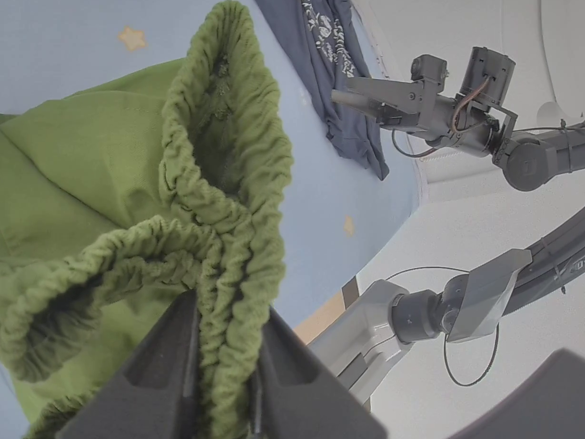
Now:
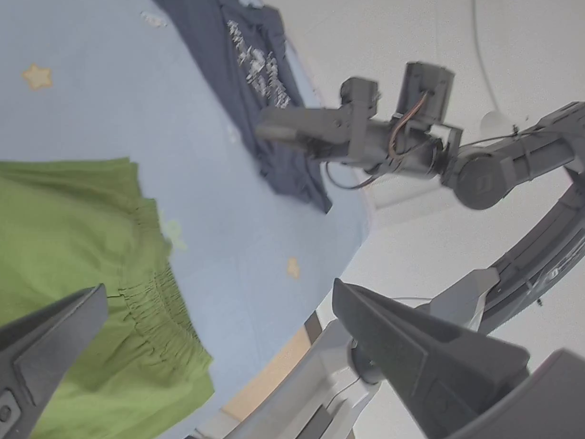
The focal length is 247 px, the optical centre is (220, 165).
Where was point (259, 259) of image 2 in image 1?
[321, 214]
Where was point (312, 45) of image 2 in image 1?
[377, 13]
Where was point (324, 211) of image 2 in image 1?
[380, 177]
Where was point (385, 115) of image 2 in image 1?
[451, 92]
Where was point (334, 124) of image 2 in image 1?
[409, 97]
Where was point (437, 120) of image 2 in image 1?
[496, 104]
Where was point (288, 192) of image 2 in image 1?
[350, 156]
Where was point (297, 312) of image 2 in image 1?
[347, 266]
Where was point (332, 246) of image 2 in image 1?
[384, 212]
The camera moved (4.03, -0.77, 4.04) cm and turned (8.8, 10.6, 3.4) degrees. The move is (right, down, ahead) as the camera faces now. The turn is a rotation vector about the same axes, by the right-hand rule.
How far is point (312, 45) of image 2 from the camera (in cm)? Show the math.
Same point in image 1: (377, 13)
Lens distortion: too large to triangulate
Depth by eye ≈ 74.5 cm
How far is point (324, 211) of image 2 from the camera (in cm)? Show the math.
Same point in image 1: (380, 177)
Lens distortion: too large to triangulate
Depth by eye ≈ 47.4 cm
